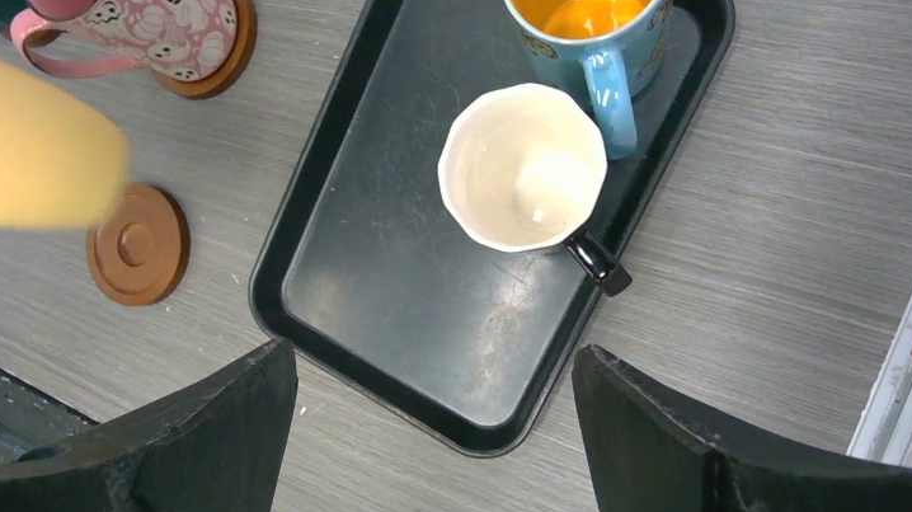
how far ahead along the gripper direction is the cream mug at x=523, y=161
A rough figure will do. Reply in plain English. 22 cm more.
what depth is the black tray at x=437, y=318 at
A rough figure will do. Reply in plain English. About 41 cm from the camera.
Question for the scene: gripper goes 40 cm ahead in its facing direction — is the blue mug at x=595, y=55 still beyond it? No.
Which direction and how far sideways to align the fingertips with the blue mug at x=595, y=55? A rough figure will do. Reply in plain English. My estimate is 8 cm right.
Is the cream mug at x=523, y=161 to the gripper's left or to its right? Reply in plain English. For the cream mug at x=523, y=161, it's right.
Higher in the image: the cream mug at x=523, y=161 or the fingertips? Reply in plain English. In the image, the cream mug at x=523, y=161 appears higher than the fingertips.
